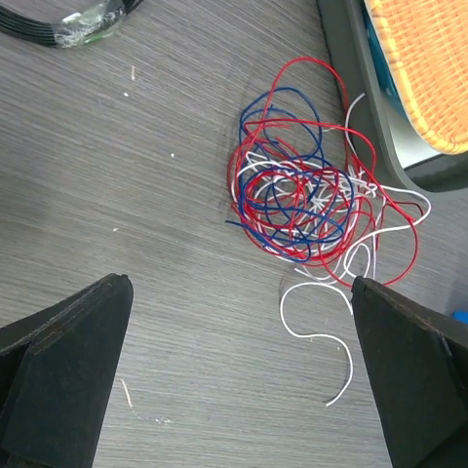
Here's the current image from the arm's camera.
**Question:** To tow the black coil at (24,28) closer to the centre of the photo, which side of it should the rope be tied to, right or left?
**Answer:** right

**Question:** To back off from the black coil at (24,28), should the gripper head left or right in the camera's view?
**Answer:** right

